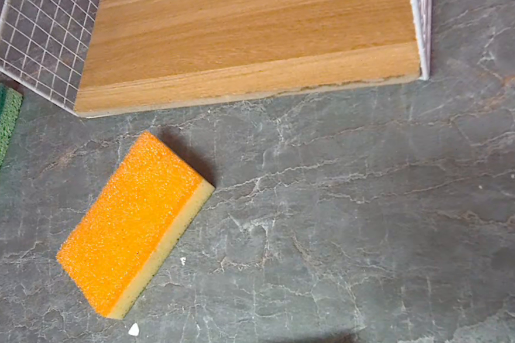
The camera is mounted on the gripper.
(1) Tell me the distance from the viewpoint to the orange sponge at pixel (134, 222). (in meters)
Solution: Estimated at 0.28 m.
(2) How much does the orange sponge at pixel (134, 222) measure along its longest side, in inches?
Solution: About 5 in, I think.
